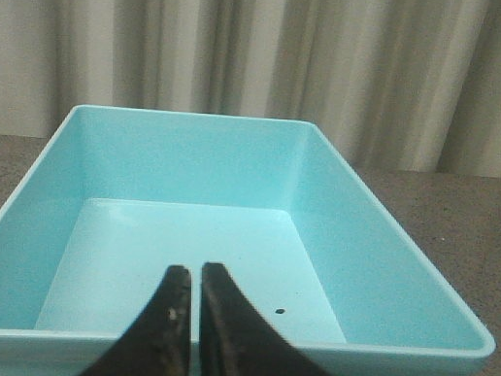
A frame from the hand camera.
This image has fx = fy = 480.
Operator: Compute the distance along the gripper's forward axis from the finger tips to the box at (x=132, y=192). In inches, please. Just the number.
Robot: 14.7
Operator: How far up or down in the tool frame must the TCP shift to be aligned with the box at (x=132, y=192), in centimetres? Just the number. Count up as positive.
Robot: -11.2
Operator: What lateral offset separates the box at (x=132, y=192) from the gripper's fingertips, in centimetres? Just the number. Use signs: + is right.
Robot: -6.0
